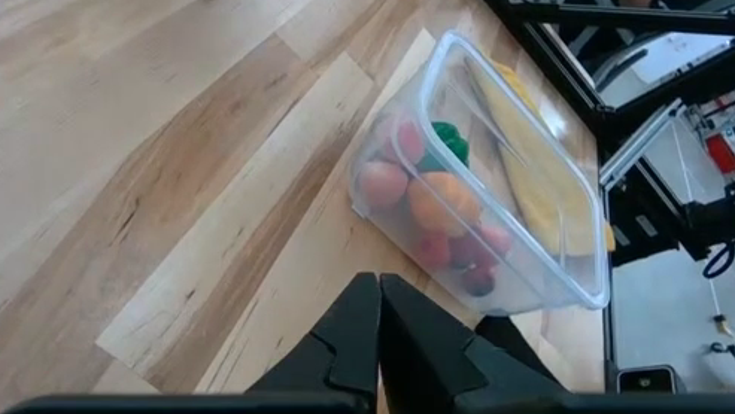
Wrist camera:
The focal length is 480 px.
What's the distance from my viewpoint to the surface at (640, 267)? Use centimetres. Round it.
323 centimetres
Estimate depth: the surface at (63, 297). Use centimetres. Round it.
18 centimetres
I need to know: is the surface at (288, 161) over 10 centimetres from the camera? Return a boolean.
True
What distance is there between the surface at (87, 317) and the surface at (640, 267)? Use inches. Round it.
142 inches
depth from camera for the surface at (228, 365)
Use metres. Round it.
0.21 metres
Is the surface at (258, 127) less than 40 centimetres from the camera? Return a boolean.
True
